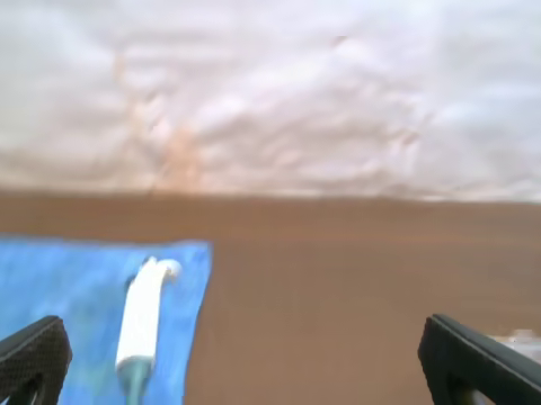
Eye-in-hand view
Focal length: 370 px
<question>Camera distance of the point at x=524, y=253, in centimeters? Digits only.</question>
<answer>52</answer>
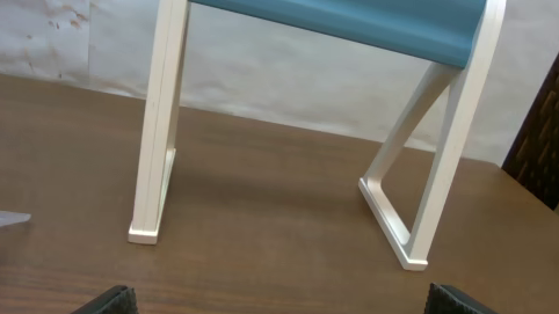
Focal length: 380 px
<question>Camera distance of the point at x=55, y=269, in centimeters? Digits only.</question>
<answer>30</answer>
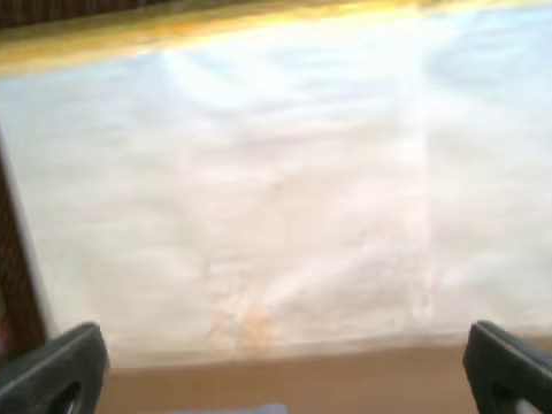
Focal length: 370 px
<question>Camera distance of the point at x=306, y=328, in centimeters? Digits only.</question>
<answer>82</answer>
